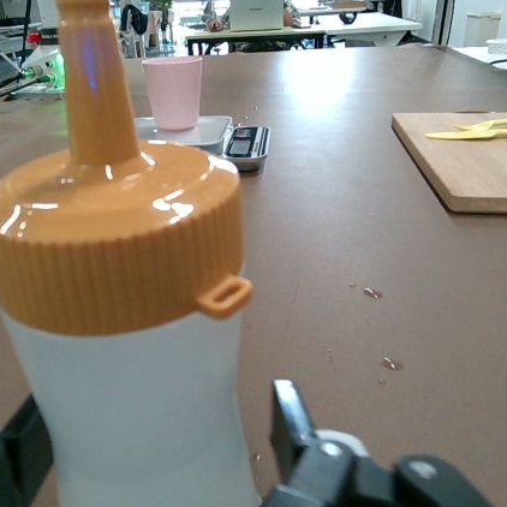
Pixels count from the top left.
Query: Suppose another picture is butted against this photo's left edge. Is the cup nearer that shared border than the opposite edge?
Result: Yes
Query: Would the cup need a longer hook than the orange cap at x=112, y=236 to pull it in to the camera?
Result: Yes
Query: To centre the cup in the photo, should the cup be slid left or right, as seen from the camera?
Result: Right
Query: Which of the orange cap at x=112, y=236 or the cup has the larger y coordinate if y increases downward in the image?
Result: The orange cap
